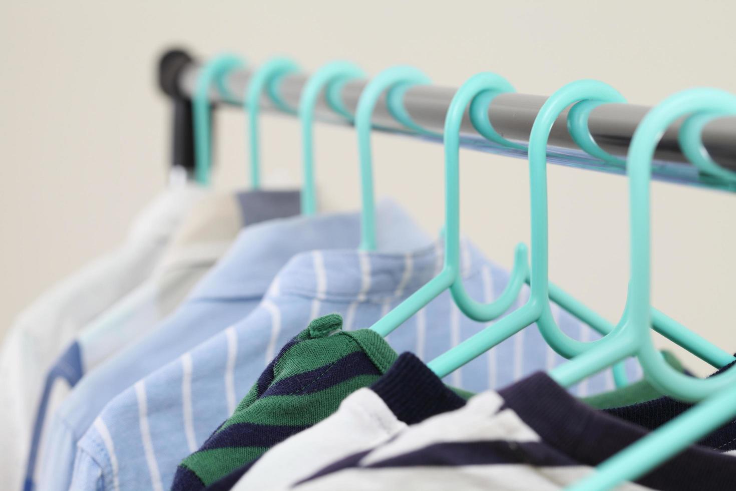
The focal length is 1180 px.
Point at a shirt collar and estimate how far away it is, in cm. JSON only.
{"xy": [299, 239], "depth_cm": 76.5}
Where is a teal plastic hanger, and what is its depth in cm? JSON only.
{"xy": [455, 241], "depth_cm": 56.4}
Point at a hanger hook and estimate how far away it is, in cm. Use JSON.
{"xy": [541, 205], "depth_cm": 51.8}
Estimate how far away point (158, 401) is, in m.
0.61
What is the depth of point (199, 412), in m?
0.63
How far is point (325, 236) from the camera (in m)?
0.78
